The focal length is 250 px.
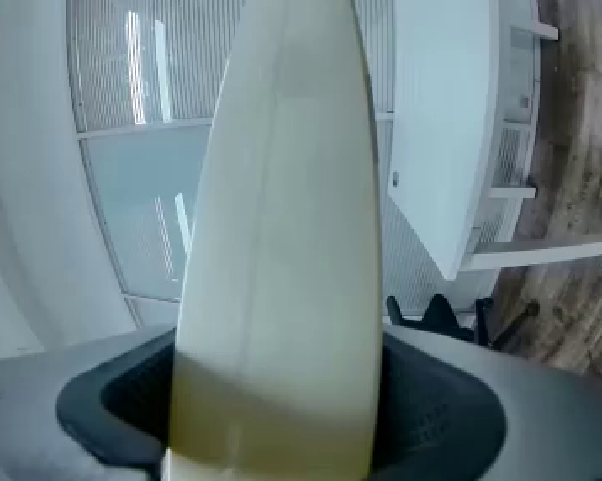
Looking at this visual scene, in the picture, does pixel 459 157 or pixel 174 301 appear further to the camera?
pixel 174 301

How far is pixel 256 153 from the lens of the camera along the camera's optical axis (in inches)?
3.75

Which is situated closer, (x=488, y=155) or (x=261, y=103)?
(x=261, y=103)

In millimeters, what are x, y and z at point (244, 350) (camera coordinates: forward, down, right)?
(81, 36, -18)

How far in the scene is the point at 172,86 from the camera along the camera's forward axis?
880 mm

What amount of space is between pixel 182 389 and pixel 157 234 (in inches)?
55.11

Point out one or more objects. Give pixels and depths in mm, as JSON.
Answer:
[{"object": "table", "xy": [456, 93], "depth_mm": 440}, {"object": "box", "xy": [288, 197], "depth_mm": 93}]

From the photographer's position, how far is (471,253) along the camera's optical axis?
553 millimetres

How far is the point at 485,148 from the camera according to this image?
395 millimetres

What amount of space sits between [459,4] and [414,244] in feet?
3.385

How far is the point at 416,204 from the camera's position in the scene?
76.6cm

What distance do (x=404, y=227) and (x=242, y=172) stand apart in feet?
3.903

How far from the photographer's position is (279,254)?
0.291 feet

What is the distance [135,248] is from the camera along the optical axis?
1322mm

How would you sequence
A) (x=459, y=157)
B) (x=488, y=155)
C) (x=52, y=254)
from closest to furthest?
(x=488, y=155), (x=459, y=157), (x=52, y=254)

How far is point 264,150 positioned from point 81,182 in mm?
1601

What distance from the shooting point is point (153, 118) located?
95.4 centimetres

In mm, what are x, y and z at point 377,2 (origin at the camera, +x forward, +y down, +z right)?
(691, -882, 316)
